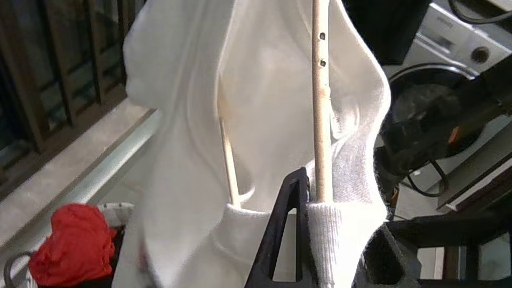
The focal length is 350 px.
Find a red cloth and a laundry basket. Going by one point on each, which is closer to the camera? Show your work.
Red cloth: pixel (69, 262), depth: about 81.2 cm
Laundry basket: pixel (117, 211), depth: about 92.3 cm
Comparison: 81.2 < 92.3
Closer: red cloth
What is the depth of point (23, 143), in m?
0.92
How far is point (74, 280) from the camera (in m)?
0.81
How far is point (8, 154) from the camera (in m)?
0.89
